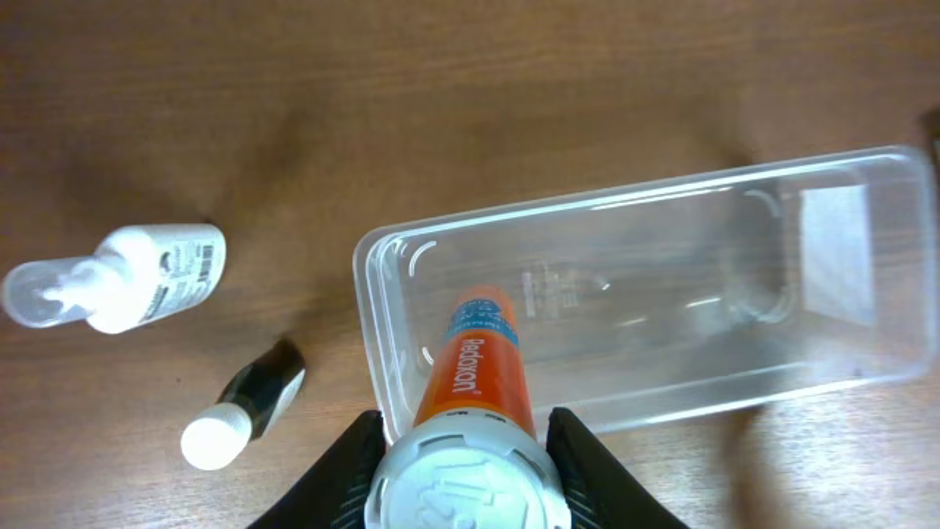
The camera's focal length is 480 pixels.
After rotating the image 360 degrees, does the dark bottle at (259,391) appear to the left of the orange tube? Yes
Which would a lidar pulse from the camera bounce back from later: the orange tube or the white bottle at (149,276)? The white bottle
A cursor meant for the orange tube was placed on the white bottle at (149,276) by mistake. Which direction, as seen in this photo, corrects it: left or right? Right
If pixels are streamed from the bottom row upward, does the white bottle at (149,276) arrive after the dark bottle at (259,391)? Yes
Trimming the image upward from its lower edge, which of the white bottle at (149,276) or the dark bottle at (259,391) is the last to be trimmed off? The white bottle
